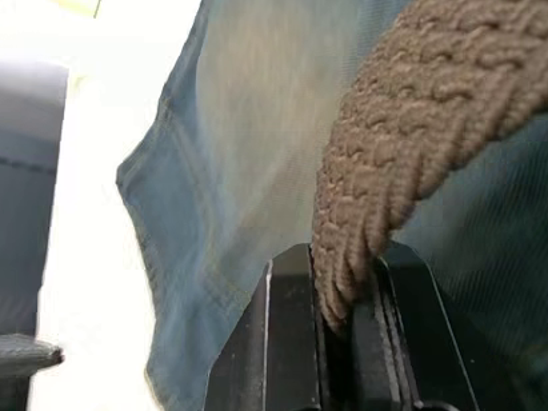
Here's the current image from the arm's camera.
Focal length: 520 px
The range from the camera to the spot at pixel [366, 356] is 61 mm.
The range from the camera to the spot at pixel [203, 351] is 227 mm.
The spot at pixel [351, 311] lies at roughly 68 mm from the camera.
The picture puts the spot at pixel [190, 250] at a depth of 275 mm.
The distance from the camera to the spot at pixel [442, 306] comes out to 66 mm.
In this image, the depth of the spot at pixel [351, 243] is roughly 67 mm.
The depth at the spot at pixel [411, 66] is 69 mm.
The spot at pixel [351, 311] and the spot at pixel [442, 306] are 12 mm apart.
